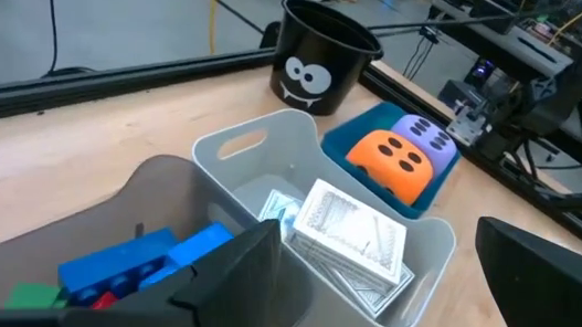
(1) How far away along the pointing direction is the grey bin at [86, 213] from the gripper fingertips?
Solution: Close to 9.3 cm.
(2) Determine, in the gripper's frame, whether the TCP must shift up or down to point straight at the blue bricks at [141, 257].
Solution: Move the gripper down.
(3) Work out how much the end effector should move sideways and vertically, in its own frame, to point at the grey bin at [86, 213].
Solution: It's 16.4 cm to the left and 4.3 cm down in the gripper's frame.
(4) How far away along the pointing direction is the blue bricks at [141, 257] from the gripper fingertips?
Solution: Close to 9.1 cm.
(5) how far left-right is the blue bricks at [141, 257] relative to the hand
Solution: It comes to 13.5 cm to the left.
